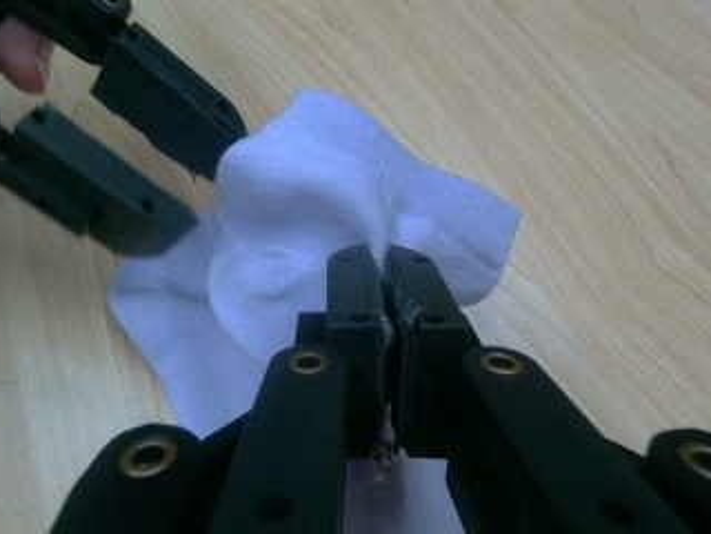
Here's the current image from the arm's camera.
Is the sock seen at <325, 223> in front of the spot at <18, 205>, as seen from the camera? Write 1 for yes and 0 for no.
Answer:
1
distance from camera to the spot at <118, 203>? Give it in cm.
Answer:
10.2
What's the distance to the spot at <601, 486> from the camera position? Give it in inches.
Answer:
2.0
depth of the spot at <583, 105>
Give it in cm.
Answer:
22.8
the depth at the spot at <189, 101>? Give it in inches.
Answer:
4.7
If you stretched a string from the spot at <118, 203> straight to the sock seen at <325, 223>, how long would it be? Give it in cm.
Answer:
4.6
